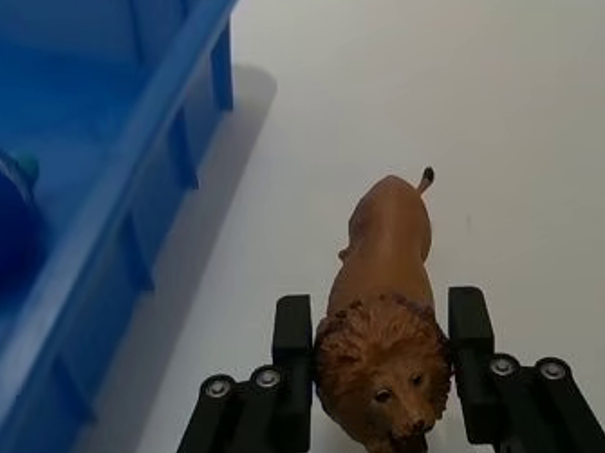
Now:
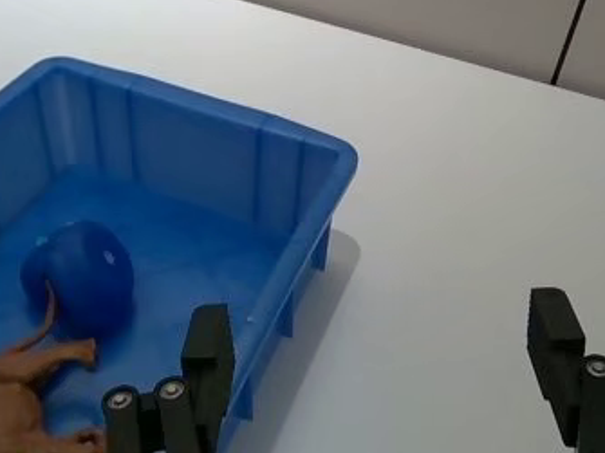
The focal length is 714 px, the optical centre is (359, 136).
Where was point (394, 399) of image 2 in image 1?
[331, 248]
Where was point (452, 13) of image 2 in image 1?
out of view
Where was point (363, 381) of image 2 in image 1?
[292, 232]
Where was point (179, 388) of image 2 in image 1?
on the gripper
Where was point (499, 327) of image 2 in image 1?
[451, 153]
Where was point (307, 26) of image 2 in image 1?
out of view
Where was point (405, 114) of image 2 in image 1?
out of view
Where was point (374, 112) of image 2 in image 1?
out of view
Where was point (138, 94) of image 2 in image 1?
out of view
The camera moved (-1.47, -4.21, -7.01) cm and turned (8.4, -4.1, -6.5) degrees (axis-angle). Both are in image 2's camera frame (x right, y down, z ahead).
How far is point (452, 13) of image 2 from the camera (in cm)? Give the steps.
In image 1: out of view, so can't triangulate
Depth ~ 56.2 cm
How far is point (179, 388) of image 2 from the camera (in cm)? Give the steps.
In image 1: it moves with the camera, so can't triangulate
Depth ~ 14.7 cm
